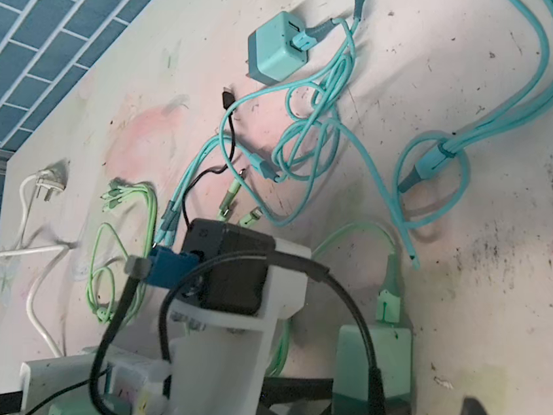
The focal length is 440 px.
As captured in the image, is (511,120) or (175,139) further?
(175,139)

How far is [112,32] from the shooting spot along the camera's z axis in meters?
0.71

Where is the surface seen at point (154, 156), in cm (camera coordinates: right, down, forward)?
(-12.7, -5.4, 53.1)

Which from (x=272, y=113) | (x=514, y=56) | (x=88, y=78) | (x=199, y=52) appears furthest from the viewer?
(x=88, y=78)

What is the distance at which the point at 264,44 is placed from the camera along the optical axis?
365mm

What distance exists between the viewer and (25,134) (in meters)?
0.94

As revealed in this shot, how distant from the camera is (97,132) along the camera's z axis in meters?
0.66

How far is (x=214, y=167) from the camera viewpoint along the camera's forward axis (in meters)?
0.44

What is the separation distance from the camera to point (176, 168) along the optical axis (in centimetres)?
49.1

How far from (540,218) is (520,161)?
0.102 ft

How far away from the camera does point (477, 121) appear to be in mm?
241

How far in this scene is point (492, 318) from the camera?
0.726 feet

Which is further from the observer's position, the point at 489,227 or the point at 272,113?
the point at 272,113

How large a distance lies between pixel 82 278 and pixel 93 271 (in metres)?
0.03

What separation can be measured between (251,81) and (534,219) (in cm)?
28.4

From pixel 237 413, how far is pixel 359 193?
0.550 ft

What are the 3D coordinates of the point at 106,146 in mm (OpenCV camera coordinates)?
(-208, -76, 629)

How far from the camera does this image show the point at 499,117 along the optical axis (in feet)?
0.75

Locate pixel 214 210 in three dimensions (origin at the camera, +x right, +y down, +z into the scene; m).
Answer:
(-0.050, 0.001, 0.426)

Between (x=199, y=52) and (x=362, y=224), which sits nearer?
(x=362, y=224)

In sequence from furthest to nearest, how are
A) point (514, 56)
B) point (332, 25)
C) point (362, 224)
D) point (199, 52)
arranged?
1. point (199, 52)
2. point (332, 25)
3. point (362, 224)
4. point (514, 56)

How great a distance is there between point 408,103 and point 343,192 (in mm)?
75

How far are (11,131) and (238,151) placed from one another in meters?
0.67
